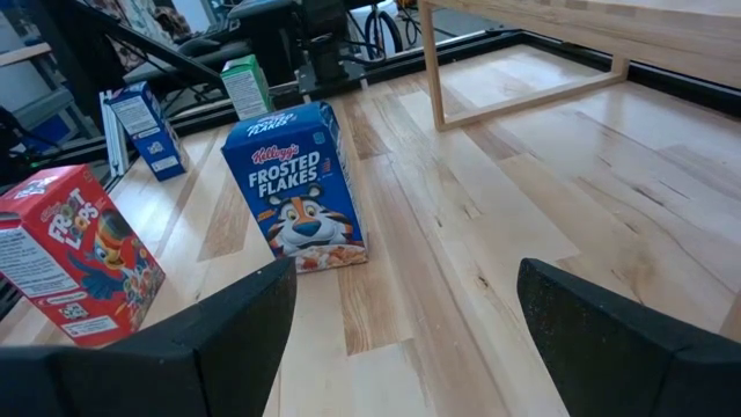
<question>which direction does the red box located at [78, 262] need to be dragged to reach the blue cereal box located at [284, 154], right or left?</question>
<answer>right</answer>
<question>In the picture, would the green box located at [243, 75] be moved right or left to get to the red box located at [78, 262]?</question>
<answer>left</answer>
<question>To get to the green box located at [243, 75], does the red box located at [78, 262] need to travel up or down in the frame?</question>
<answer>up</answer>
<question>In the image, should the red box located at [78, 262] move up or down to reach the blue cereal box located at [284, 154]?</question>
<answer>up</answer>
